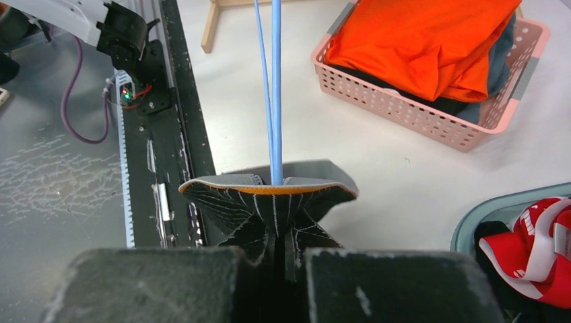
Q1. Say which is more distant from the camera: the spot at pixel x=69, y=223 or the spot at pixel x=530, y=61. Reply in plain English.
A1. The spot at pixel x=69, y=223 is the farther one.

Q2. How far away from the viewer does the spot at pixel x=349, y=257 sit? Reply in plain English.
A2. Depth: 3.4 cm.

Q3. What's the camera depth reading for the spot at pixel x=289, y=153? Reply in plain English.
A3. The camera is 50.2 cm from the spot at pixel x=289, y=153.

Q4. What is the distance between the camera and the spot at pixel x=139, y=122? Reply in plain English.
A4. Looks like 57.7 cm.

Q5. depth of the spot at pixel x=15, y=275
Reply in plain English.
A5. Roughly 49.0 cm from the viewpoint.

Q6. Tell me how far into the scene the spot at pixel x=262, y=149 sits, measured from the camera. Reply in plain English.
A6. Roughly 51.3 cm from the viewpoint.

